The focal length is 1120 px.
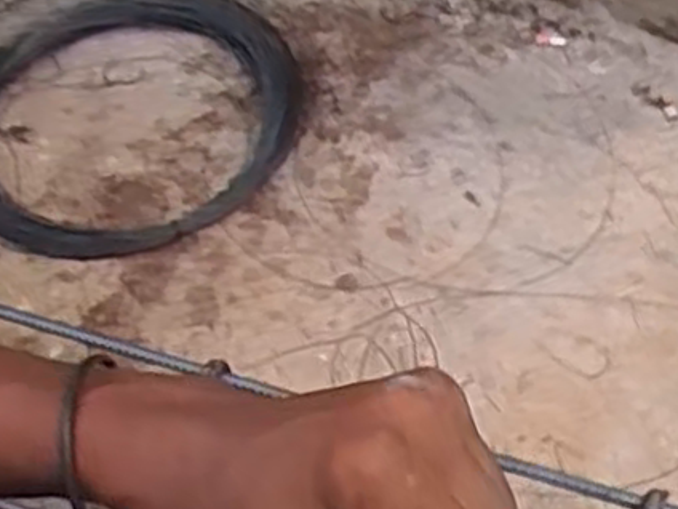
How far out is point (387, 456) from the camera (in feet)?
0.928

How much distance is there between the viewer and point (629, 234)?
0.943 m

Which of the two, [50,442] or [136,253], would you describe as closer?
[50,442]

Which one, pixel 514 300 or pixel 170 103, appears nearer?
pixel 514 300

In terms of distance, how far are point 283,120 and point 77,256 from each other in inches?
8.99

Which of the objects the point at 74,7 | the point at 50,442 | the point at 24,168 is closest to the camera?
the point at 50,442

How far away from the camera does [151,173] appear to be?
1.035m

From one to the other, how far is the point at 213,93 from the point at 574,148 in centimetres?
35.1

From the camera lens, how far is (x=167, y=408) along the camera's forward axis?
13.51 inches

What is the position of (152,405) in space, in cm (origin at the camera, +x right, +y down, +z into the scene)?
(-5.6, 4.5, 34.5)

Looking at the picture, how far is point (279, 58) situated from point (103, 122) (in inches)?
7.11

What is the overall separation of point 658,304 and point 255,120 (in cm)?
41.2

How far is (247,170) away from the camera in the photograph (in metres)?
1.012

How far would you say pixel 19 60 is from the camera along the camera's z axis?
1151 millimetres

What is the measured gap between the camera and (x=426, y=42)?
43.20 inches

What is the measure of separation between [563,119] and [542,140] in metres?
0.031

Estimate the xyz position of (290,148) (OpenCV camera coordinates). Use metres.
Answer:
(-0.044, -0.096, 1.020)

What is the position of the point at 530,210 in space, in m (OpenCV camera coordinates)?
(0.167, -0.038, 0.971)

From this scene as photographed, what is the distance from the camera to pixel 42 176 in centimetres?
103.3

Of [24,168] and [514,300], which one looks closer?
[514,300]

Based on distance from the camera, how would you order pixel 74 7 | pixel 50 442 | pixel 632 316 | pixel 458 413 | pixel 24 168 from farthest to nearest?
pixel 74 7 → pixel 24 168 → pixel 632 316 → pixel 50 442 → pixel 458 413

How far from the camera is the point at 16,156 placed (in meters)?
1.063

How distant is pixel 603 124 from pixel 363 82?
0.760ft
